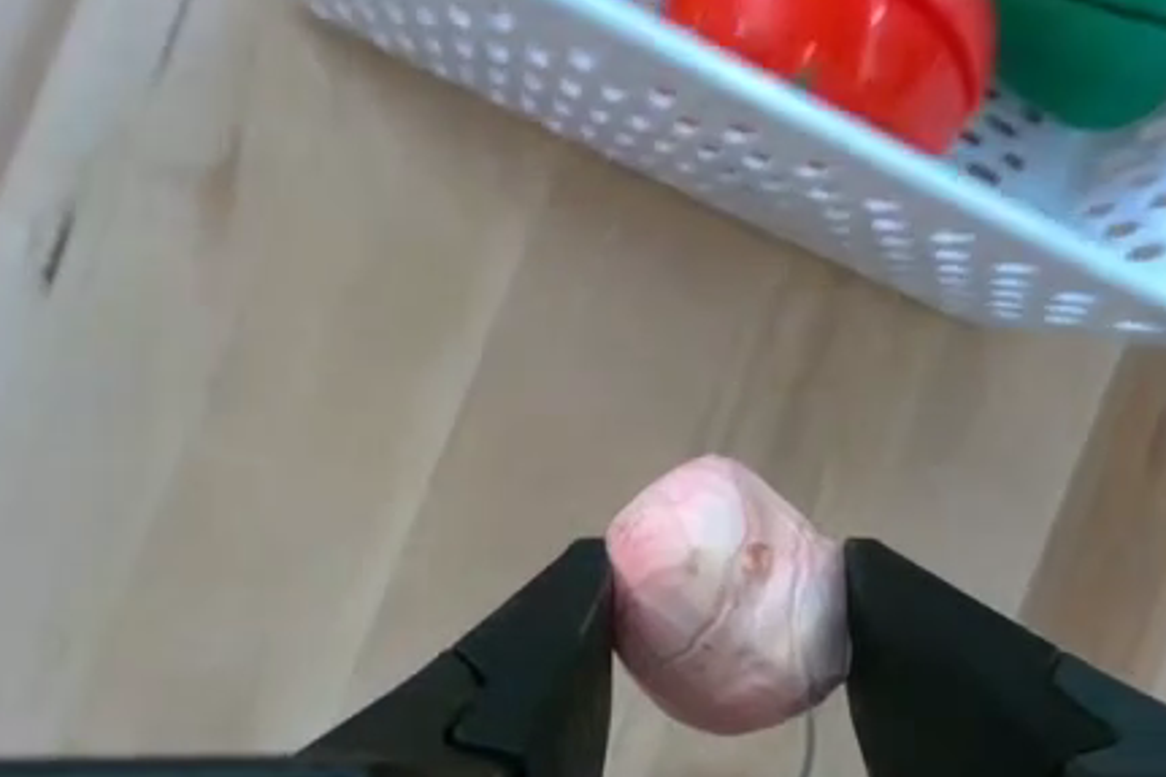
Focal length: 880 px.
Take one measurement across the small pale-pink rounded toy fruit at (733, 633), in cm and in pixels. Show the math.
True size ≈ 3.3 cm
Endpoints: (714, 455), (744, 732)
Apparent size = √((744 − 714)² + (732 − 455)²) = 279 px
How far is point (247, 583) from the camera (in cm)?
16.8
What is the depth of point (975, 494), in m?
0.20
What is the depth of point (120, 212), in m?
0.16
